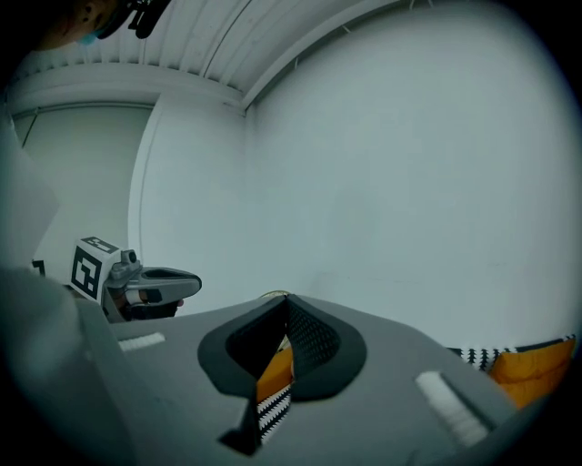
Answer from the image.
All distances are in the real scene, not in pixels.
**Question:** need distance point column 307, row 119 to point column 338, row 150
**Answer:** 41.3cm

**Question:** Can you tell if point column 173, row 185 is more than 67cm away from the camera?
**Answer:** yes

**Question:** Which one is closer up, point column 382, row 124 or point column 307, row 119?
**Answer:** point column 382, row 124

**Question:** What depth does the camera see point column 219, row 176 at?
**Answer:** 120.3cm

